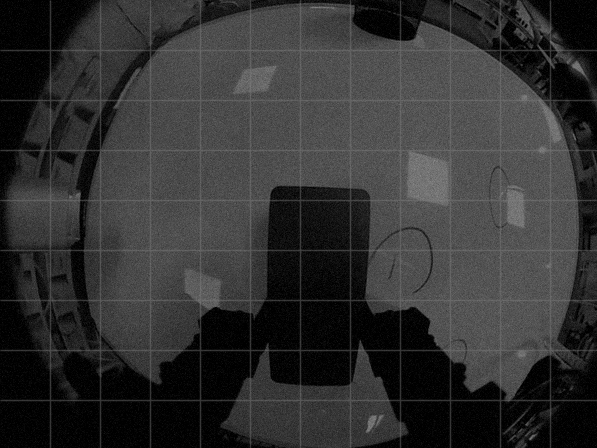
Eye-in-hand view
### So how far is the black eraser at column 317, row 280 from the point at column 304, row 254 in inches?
0.5 inches

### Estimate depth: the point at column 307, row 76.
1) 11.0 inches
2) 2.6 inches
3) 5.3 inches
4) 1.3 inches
3

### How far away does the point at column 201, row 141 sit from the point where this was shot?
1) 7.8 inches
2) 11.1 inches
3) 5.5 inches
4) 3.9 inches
3

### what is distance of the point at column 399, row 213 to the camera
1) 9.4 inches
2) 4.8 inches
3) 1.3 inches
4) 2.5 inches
2

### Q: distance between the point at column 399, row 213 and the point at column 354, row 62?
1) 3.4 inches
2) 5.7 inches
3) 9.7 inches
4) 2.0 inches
2

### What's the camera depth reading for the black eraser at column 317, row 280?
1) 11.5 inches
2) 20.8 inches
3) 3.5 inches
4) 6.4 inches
3

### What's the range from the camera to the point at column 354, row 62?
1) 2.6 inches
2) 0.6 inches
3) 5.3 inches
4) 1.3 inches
3

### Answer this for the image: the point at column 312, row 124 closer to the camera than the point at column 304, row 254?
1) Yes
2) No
2

